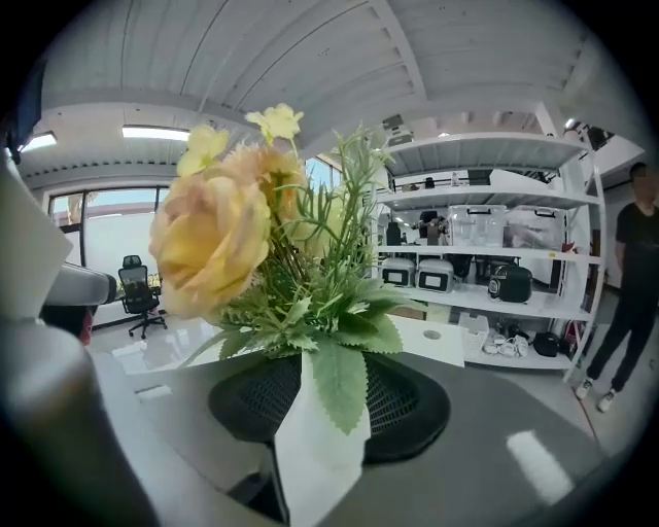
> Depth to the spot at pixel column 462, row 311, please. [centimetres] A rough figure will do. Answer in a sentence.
The camera is separated from the spot at pixel column 462, row 311 by 112 cm.
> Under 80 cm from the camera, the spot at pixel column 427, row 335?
yes
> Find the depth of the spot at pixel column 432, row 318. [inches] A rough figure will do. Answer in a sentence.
Along the camera's viewing axis, the spot at pixel column 432, row 318 is 44 in out.
